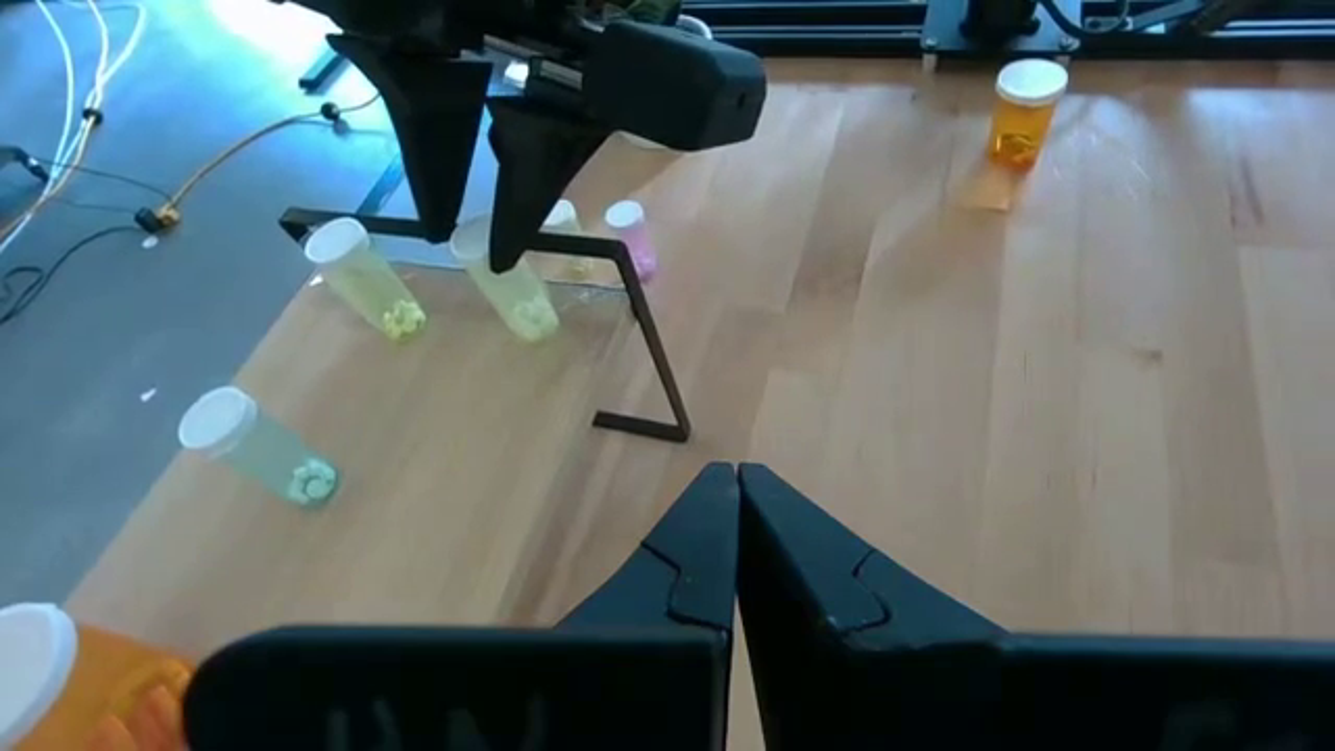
**Question:** Is the yellowish medicine bottle at <1031, 80> under 0.03 meters wide? (yes/no)
**Answer:** no

**Question:** To move the yellowish medicine bottle at <1031, 80> onto the spot where the pink bottle at <622, 217> is, which way and how far in camera left/right, up/down and forward/back?
**Answer:** 0.291 meters left, then 0.097 meters down, then 0.009 meters forward

**Question:** what's the camera-frame offset from the smaller bottle at <224, 428> to the pink bottle at <622, 217> (left/right, up/down, forward/back)?
**Answer:** 0.130 meters right, then 0.135 meters up, then 0.237 meters forward

